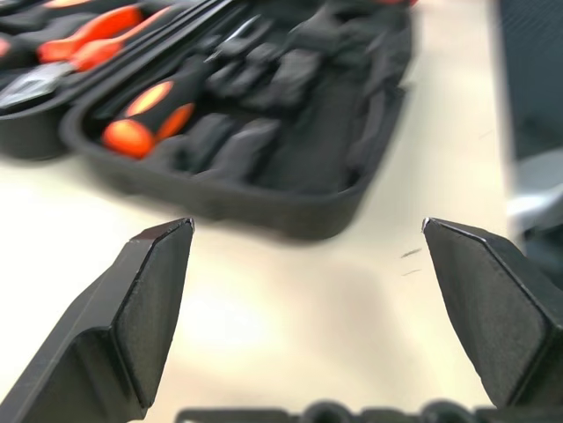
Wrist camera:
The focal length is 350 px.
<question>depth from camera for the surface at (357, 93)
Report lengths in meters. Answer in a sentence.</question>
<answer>From the lens, the surface at (357, 93) is about 0.214m away.</answer>
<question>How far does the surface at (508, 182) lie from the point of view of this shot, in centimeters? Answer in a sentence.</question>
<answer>The distance between the lens and the surface at (508, 182) is 18.1cm.</answer>
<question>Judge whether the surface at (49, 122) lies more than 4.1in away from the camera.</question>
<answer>Yep</answer>
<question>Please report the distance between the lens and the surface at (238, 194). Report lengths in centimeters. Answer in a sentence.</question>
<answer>In camera coordinates, the surface at (238, 194) has a depth of 12.3cm.</answer>
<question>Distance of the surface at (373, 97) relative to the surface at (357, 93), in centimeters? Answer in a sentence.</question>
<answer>A string stretched from the surface at (357, 93) to the surface at (373, 97) would measure 3.4cm.</answer>
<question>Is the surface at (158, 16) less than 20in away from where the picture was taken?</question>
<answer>Yep</answer>
